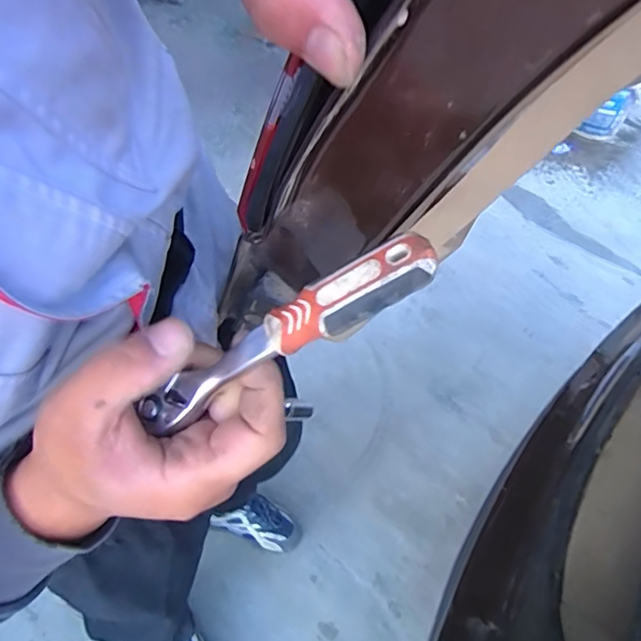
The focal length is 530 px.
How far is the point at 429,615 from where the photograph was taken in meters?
1.167

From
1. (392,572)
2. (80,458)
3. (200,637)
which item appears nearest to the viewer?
(80,458)

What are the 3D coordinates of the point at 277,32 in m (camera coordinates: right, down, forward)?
(-0.013, -0.086, 0.158)

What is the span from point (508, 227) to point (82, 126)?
205.1 cm

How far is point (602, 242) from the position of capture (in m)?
2.063

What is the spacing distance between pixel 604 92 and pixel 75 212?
212mm

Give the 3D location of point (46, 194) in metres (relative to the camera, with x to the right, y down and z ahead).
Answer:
(-0.110, -0.051, 0.213)

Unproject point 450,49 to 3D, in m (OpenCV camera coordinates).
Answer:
(0.042, -0.088, 0.172)

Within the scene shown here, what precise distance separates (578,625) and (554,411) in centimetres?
38.4

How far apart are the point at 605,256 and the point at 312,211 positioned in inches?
81.43

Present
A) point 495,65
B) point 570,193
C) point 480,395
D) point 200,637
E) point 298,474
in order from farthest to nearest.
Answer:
point 570,193 → point 480,395 → point 298,474 → point 200,637 → point 495,65

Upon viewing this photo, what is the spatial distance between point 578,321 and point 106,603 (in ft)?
5.454

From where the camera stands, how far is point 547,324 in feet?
5.828

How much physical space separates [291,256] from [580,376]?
33.19 inches

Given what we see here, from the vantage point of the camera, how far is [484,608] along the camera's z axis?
72.7 cm

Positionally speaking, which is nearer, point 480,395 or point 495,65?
point 495,65

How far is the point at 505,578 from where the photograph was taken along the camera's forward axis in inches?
29.44

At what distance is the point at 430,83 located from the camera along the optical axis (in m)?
0.185

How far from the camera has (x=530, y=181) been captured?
226.4 centimetres

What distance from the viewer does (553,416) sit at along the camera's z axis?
3.051ft

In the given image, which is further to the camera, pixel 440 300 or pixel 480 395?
pixel 440 300

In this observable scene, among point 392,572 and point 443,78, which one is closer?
point 443,78

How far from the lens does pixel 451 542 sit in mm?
1274
